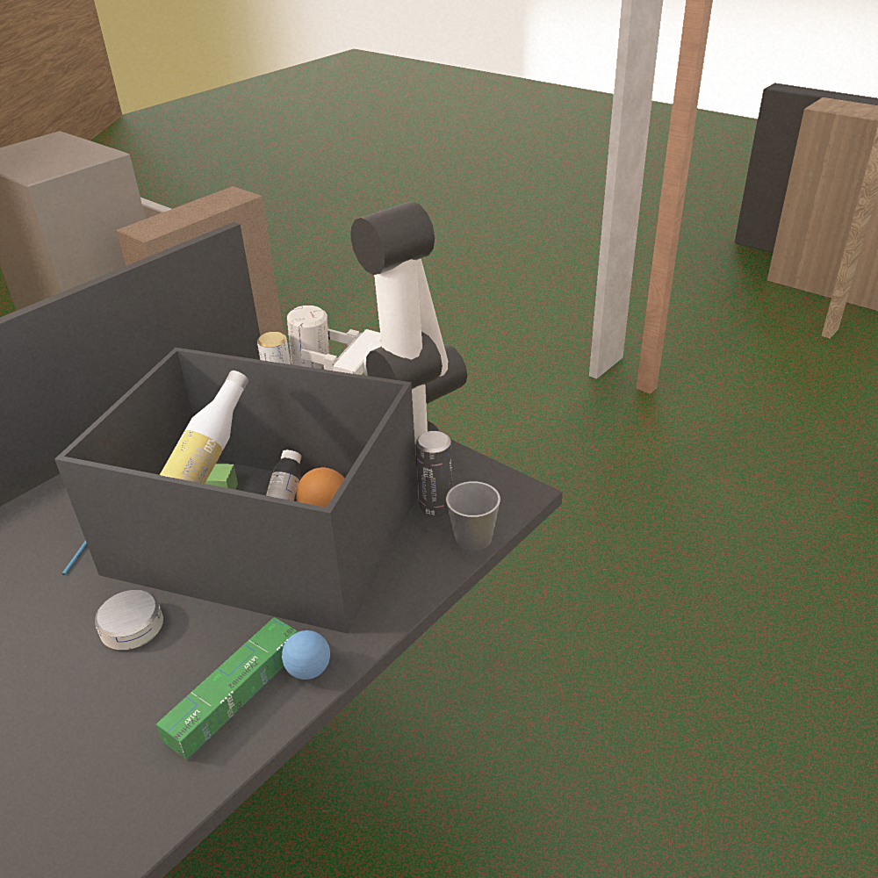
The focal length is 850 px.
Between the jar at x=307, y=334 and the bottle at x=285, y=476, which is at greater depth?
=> jar
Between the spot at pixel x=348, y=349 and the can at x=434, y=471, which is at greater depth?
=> spot at pixel x=348, y=349
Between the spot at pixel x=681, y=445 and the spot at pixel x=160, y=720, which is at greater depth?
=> spot at pixel x=681, y=445
